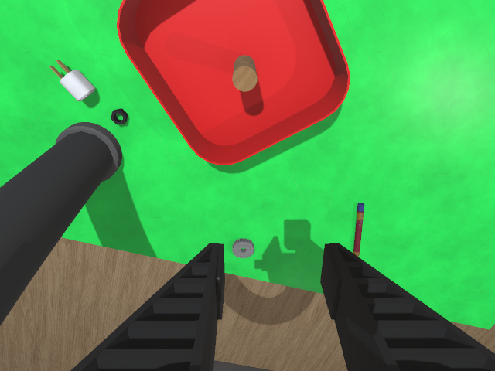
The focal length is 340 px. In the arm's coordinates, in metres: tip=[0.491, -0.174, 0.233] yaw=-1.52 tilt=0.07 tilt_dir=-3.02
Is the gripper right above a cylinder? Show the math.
Cylinder: pixel (244, 73)
Going straight down, the gripper lands at: (253, 84)
Error right in the image ≈ -0.010 m
Error up in the image ≈ 0.012 m
Image right, in the arm's axes = (cos(yaw), sin(yaw)) = (cos(-1.52), sin(-1.52)) = (0.051, -0.999)
Image up, in the arm's axes = (-sin(yaw), cos(yaw)) = (0.999, 0.051)
Move = error right × image right + error up × image up = -0.010 × (0.051, -0.999) + 0.012 × (0.999, 0.051) = (0.011, 0.011) m
Target = tip + move = (0.491, -0.174) + (0.011, 0.011) = (0.502, -0.163) m
Distance to move = √(0.011² + 0.011²) = 0.016 m
Lined up (within 0.02 m)? 0.016 < 0.02, so yes
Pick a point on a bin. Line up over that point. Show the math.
Bin: pixel (206, 54)
Going straight down, the gripper lands at: (253, 84)
Error right in the image ≈ -0.059 m
Error up in the image ≈ 0.021 m
Image right, in the arm's axes = (cos(yaw), sin(yaw)) = (cos(-1.52), sin(-1.52)) = (0.051, -0.999)
Image up, in the arm's axes = (-sin(yaw), cos(yaw)) = (0.999, 0.051)
Move = error right × image right + error up × image up = -0.059 × (0.051, -0.999) + 0.021 × (0.999, 0.051) = (0.018, 0.060) m
Target = tip + move = (0.491, -0.174) + (0.018, 0.060) = (0.509, -0.114) m
Distance to move = √(0.018² + 0.060²) = 0.063 m
Lined up to begin with (within 0.02 m)? 0.063 ≥ 0.02, so no
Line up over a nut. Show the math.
Nut: pixel (117, 119)
Going straight down, the gripper lands at: (253, 84)
Error right in the image ≈ -0.191 m
Error up in the image ≈ -0.065 m
Image right, in the arm's axes = (cos(yaw), sin(yaw)) = (cos(-1.52), sin(-1.52)) = (0.051, -0.999)
Image up, in the arm's axes = (-sin(yaw), cos(yaw)) = (0.999, 0.051)
Move = error right × image right + error up × image up = -0.191 × (0.051, -0.999) + (-0.065) × (0.999, 0.051) = (-0.075, 0.187) m
Target = tip + move = (0.491, -0.174) + (-0.075, 0.187) = (0.416, 0.013) m
Distance to move = √((-0.075)² + 0.187²) = 0.201 m
Lined up to begin with (within 0.02 m)? 0.201 ≥ 0.02, so no
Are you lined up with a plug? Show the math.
Plug: pixel (74, 82)
Going straight down, the gripper lands at: (253, 84)
Error right in the image ≈ -0.226 m
Error up in the image ≈ -0.009 m
Image right, in the arm's axes = (cos(yaw), sin(yaw)) = (cos(-1.52), sin(-1.52)) = (0.051, -0.999)
Image up, in the arm's axes = (-sin(yaw), cos(yaw)) = (0.999, 0.051)
Move = error right × image right + error up × image up = -0.226 × (0.051, -0.999) + (-0.009) × (0.999, 0.051) = (-0.021, 0.225) m
Target = tip + move = (0.491, -0.174) + (-0.021, 0.225) = (0.470, 0.051) m
Distance to move = √((-0.021)² + 0.225²) = 0.226 m
Lined up (within 0.02 m)? 0.226 ≥ 0.02, so no
